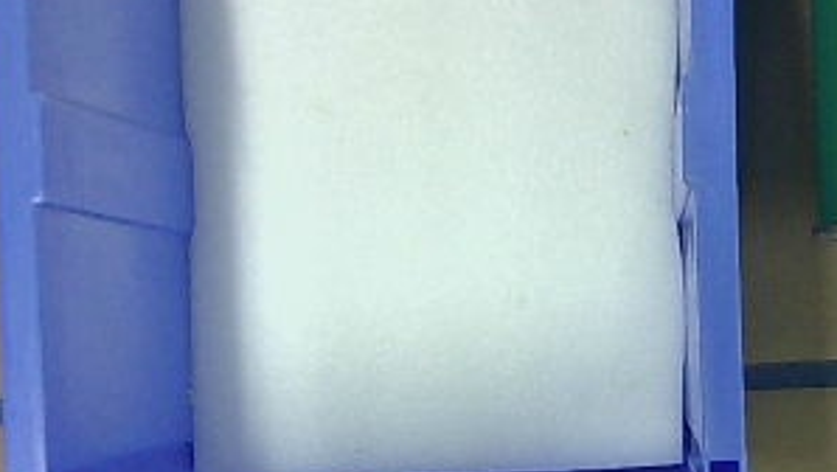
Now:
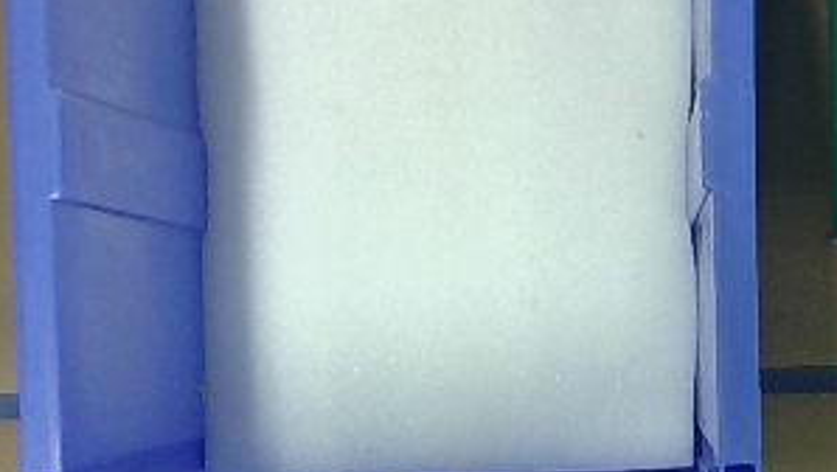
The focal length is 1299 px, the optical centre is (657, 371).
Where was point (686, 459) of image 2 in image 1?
[674, 456]
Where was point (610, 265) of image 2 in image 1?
[597, 263]
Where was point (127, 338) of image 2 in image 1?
[113, 341]
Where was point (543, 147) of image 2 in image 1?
[528, 145]
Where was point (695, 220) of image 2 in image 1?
[680, 217]
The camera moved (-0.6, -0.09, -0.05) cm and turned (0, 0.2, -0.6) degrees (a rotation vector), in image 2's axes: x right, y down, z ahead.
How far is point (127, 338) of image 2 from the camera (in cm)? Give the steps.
Match in image 1: (113, 341)
Lens distortion: small
Without the rotation = (113, 341) rotated by (0, -0.2, 0.6) degrees = (108, 335)
Shift in x = 108 - 127 = -19 px
Pixels from centre = 108 - 657 = -549 px
Depth = (focal length * move right - pixels from centre * move ahead) / shift = (1299 * (-0.6) - (-549) * (-0.05)) / (-19) = (-779.4 - 27.45) / (-19) = -806.85 / (-19) = 42.5 cm
